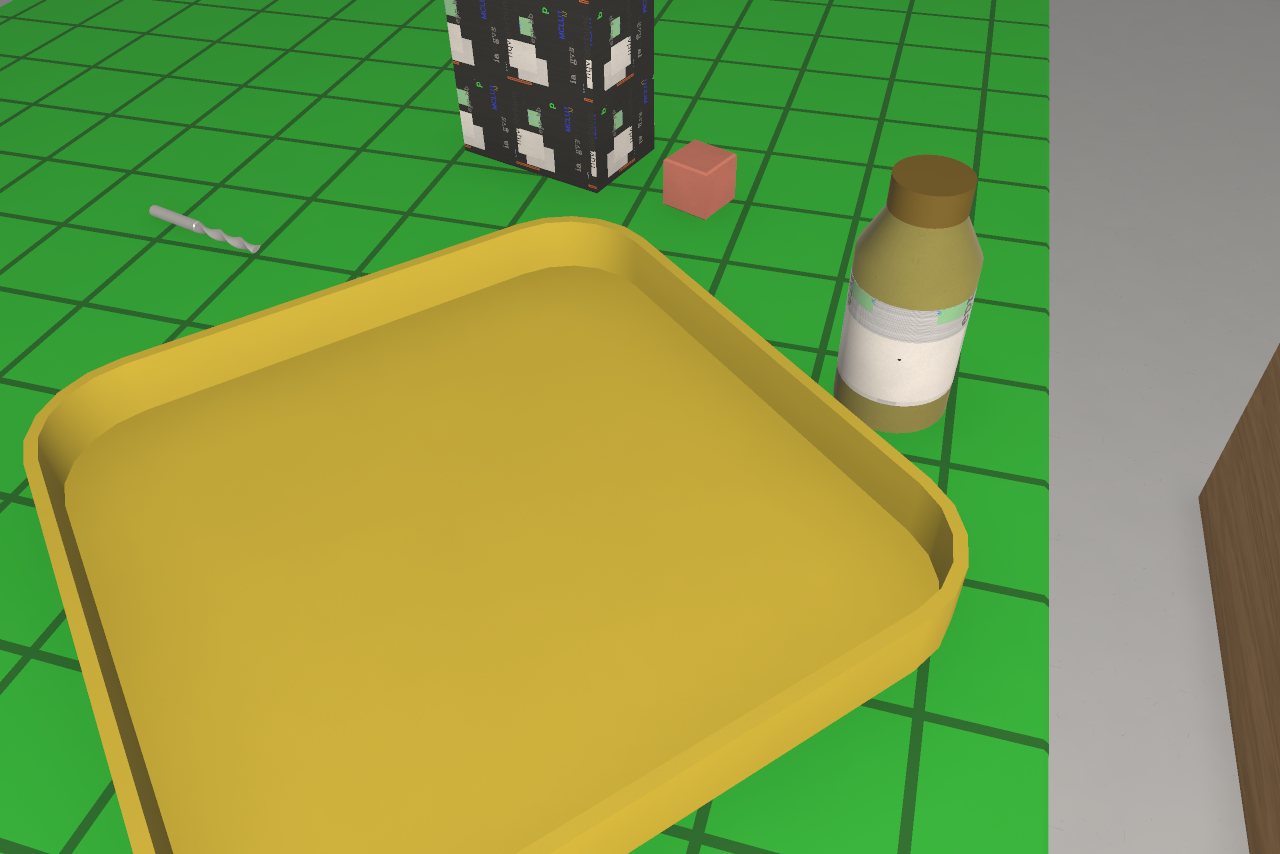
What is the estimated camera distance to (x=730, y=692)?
0.329m

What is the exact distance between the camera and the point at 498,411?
43.0cm

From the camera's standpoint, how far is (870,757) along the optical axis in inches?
12.42

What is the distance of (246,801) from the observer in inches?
11.98

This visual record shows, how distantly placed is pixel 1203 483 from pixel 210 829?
4.143 ft

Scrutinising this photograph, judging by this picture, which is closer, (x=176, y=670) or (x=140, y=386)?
(x=176, y=670)

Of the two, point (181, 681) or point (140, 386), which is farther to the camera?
point (140, 386)

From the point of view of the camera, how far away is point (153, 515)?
1.276ft

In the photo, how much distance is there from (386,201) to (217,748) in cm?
33.1

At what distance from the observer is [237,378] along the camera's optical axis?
0.448m

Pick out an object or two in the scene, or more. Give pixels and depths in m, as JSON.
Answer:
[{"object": "cube", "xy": [699, 179], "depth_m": 0.528}]

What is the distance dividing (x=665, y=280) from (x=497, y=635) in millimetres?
192

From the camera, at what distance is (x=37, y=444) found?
382 millimetres

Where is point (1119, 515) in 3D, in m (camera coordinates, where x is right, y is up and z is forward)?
(0.574, -0.106, 1.221)

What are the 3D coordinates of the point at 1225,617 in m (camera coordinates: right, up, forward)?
(0.622, -0.202, 1.083)

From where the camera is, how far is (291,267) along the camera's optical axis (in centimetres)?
51.5

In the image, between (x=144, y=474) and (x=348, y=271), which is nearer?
(x=144, y=474)

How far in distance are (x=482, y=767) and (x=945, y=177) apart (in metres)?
0.255
